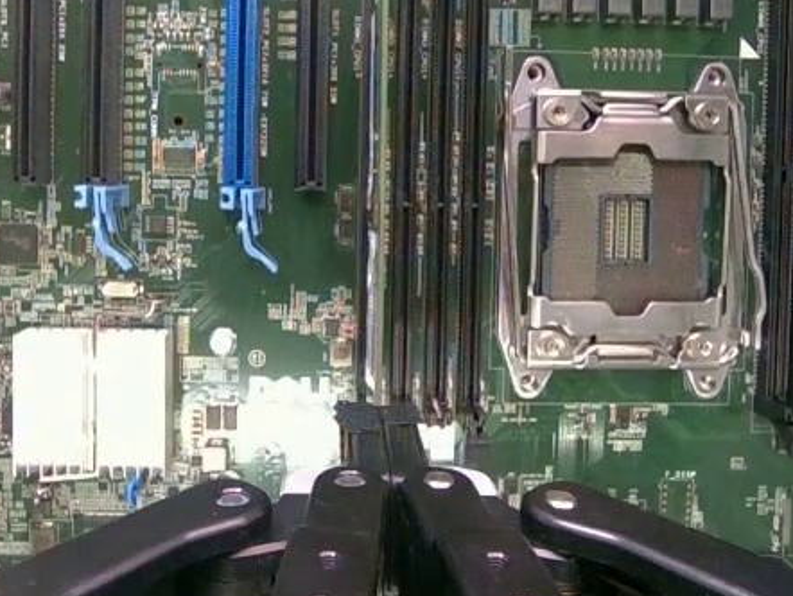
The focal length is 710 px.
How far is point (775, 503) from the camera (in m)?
0.22
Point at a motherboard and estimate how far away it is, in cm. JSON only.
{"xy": [465, 94], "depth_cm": 21.4}
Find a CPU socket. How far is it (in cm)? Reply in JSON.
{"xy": [628, 268], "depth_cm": 21.6}
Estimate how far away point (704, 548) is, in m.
0.09
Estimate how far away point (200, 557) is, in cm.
9.4
